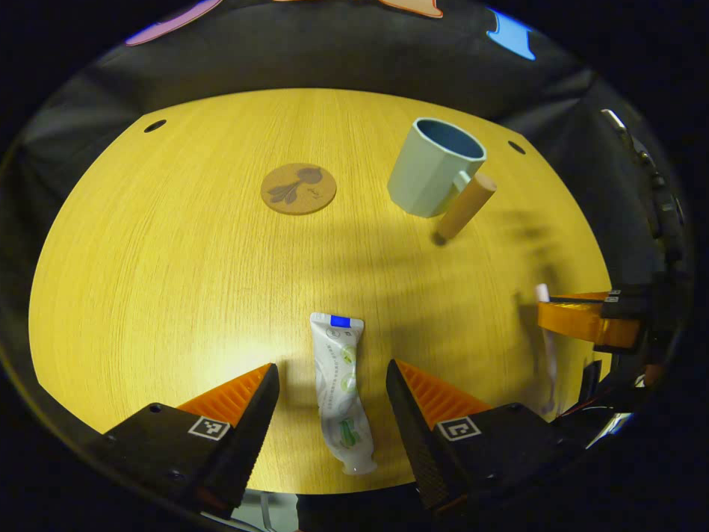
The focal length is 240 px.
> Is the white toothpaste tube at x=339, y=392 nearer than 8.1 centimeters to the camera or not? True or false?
false
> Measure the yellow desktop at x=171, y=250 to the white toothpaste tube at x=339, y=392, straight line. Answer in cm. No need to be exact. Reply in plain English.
A string stretched from the yellow desktop at x=171, y=250 to the white toothpaste tube at x=339, y=392 would measure 21 centimeters.
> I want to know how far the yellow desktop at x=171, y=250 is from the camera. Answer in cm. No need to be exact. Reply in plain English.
The yellow desktop at x=171, y=250 has a depth from the camera of 18 centimeters.
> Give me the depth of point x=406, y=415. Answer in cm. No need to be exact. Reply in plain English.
Point x=406, y=415 appears at a camera distance of 9 centimeters.
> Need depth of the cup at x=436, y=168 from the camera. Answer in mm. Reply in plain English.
The cup at x=436, y=168 appears at a camera distance of 188 millimeters.
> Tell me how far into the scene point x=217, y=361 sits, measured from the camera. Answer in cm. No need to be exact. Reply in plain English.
Point x=217, y=361 sits 15 centimeters from the camera.
